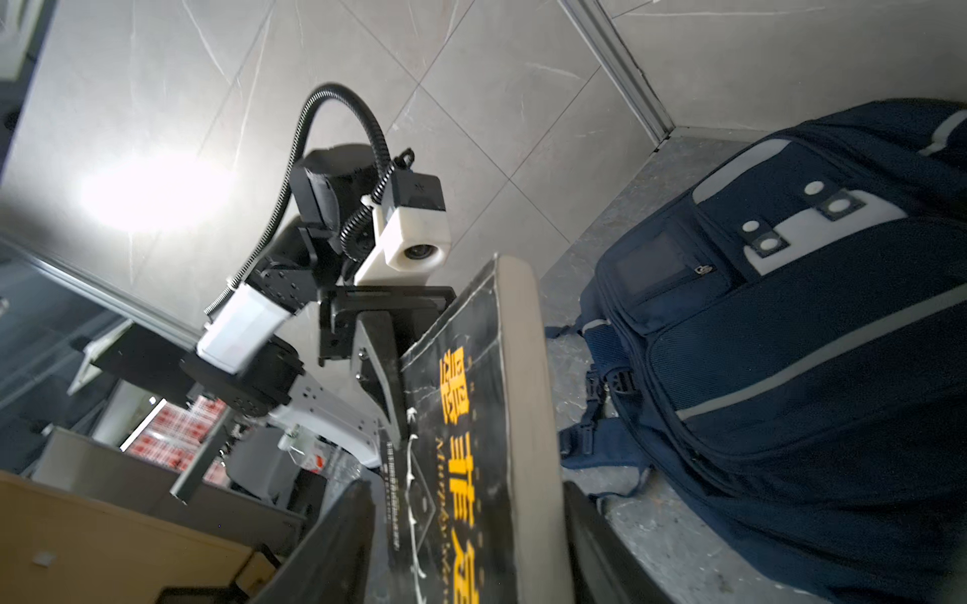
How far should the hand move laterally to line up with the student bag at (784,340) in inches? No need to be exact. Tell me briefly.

Looks like 11 inches right.

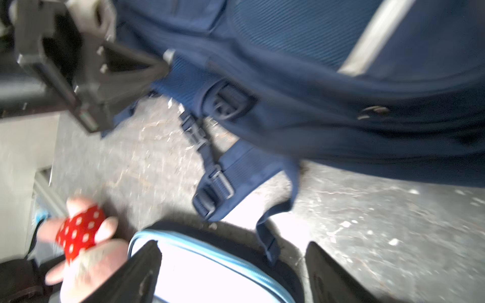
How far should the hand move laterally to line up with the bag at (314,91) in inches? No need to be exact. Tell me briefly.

Looks like 2 inches right.

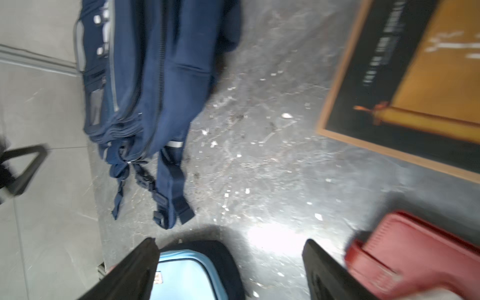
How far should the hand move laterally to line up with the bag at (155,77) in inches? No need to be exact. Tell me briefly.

Looks like 3 inches left.

